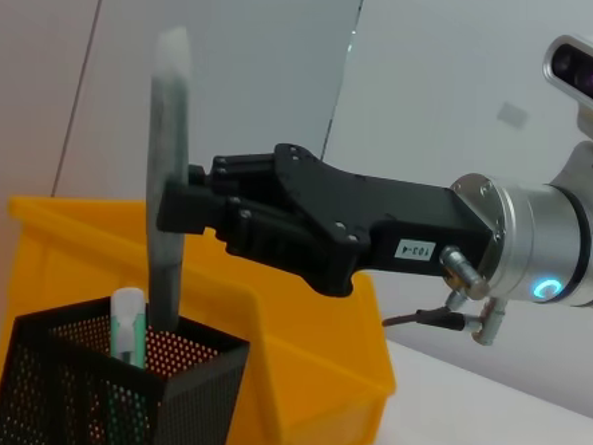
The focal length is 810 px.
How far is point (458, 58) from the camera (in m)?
0.874
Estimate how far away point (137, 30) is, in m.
0.602
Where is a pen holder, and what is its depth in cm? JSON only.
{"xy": [70, 396], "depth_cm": 30.7}
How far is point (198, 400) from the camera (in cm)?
32.1
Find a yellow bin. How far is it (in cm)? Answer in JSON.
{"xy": [319, 382], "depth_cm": 51.6}
